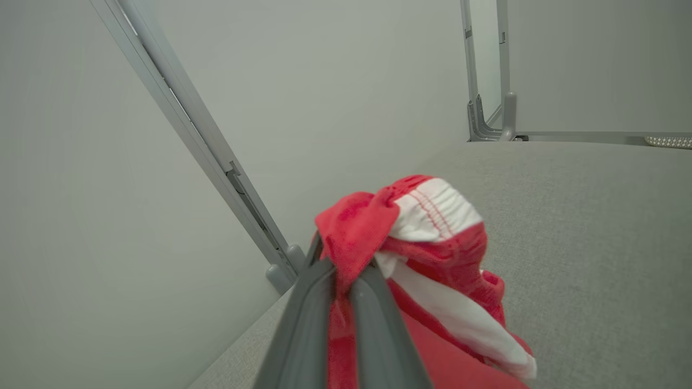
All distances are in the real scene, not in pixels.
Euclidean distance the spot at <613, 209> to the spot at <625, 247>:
6 cm
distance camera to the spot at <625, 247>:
26 cm
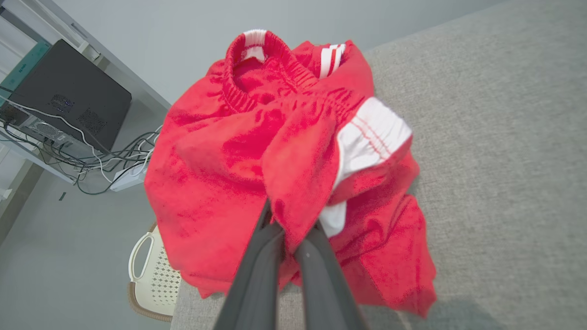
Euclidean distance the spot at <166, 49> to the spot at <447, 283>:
65 cm
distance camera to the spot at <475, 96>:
16 cm
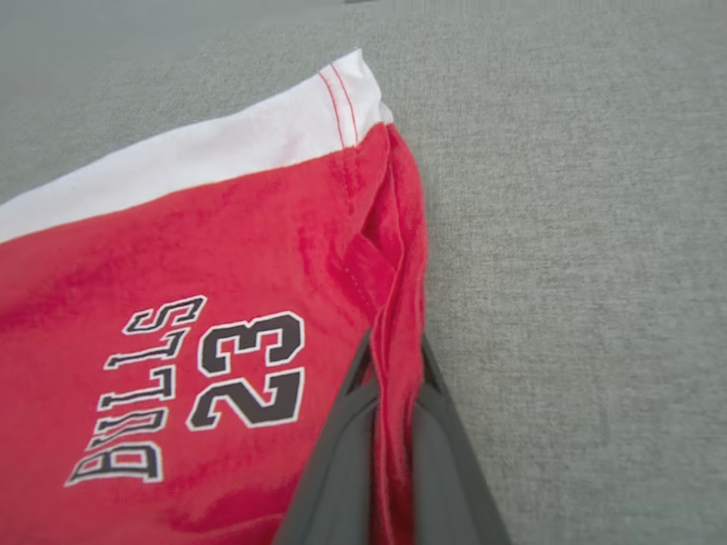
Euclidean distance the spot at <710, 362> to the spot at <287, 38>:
24 cm
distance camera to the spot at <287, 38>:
22 cm
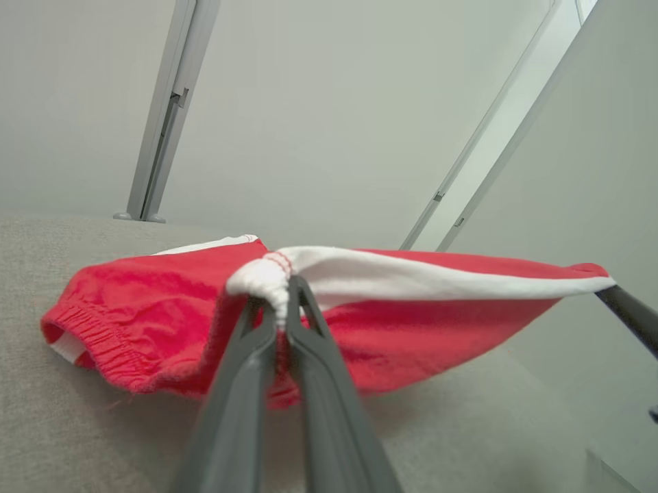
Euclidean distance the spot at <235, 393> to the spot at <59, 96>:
63 cm
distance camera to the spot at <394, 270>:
13 cm
